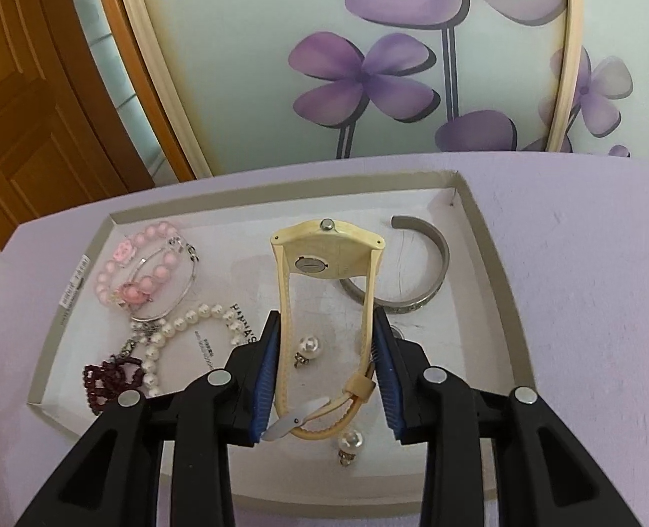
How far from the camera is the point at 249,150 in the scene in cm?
62.8

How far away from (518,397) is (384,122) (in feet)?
1.93

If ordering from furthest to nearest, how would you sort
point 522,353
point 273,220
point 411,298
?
point 273,220
point 411,298
point 522,353

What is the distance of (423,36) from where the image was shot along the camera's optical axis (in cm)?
40.6

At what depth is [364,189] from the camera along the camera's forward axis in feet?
0.68

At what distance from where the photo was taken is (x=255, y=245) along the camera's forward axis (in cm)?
20.9

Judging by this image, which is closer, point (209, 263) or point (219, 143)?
point (209, 263)

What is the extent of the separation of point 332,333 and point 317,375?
2.4 cm

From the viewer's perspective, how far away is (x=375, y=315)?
0.380 feet

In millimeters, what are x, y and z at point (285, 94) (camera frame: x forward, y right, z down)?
(520, -75, -320)

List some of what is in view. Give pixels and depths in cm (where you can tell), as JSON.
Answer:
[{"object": "pink bead bracelet", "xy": [129, 266]}, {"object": "shallow grey tray", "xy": [484, 238], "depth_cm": 15.8}, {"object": "dark red bead bracelet", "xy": [109, 379]}, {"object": "silver cuff", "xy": [428, 276], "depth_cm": 17.3}, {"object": "pearl bracelet", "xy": [168, 331]}, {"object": "silver bangle", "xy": [178, 286]}]

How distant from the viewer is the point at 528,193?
20.2cm

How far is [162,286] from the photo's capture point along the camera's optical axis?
0.20 metres

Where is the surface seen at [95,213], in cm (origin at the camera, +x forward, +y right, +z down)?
(29.6, -28.1, -5.5)

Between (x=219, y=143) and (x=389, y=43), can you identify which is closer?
(x=389, y=43)

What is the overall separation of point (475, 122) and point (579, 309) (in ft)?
1.73

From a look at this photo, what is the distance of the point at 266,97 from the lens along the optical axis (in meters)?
0.53

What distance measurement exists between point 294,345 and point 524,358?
0.381ft
